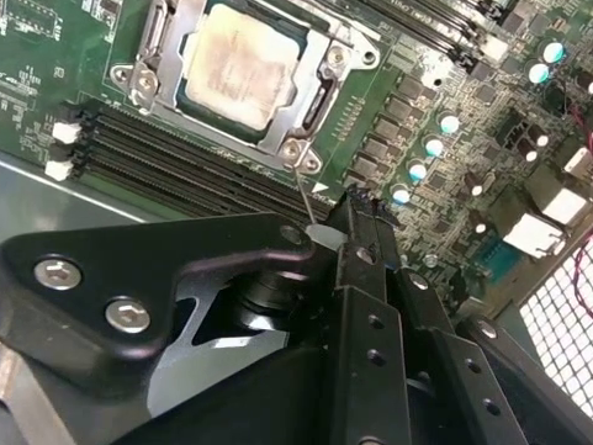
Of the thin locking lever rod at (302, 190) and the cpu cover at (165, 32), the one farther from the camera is the thin locking lever rod.
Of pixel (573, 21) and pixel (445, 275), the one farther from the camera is pixel (445, 275).
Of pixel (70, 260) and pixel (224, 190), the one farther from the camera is pixel (224, 190).
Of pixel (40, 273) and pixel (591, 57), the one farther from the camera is pixel (591, 57).
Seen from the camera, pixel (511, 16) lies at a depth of 18.1 centimetres.
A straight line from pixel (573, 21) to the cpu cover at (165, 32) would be 16.7 centimetres long.
